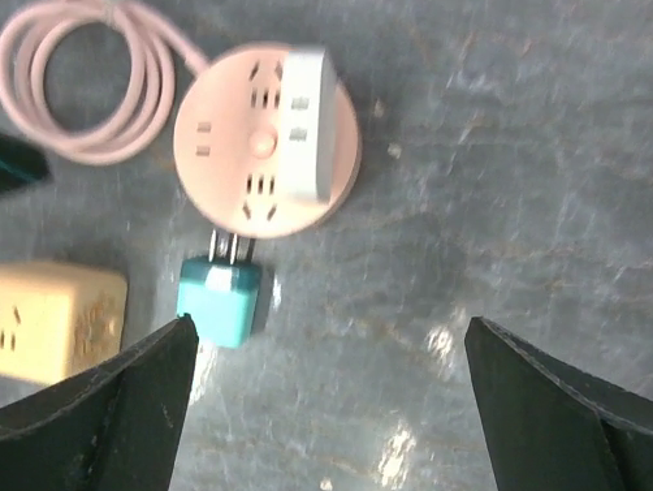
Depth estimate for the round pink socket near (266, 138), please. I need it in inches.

Looks like 10.7 inches.

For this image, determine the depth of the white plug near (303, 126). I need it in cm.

Approximately 21.2 centimeters.

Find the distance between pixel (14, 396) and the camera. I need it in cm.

Around 33.1 centimeters.

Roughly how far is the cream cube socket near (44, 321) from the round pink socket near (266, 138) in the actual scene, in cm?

Roughly 14.8 centimeters in a straight line.

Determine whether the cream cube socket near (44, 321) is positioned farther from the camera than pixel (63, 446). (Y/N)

Y

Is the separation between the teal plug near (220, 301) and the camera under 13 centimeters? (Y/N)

N

